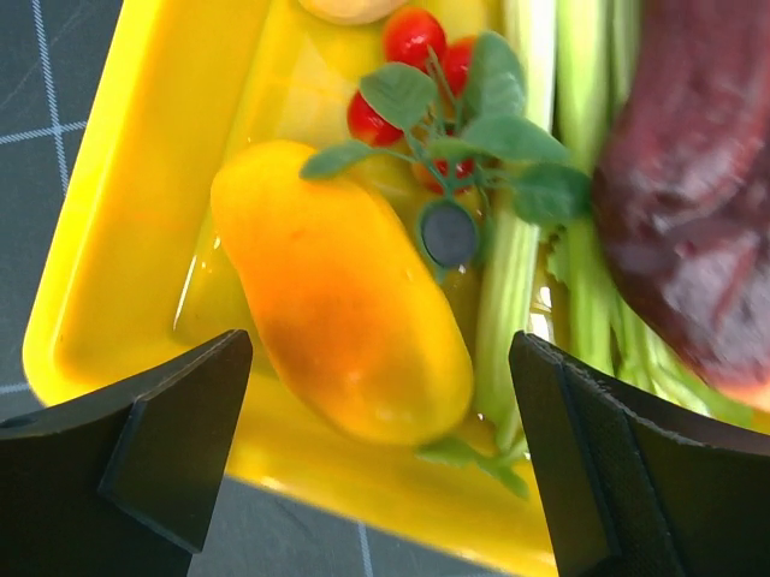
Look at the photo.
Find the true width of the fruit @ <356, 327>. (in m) 0.055 meters
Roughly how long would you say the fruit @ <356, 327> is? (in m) 0.108 meters
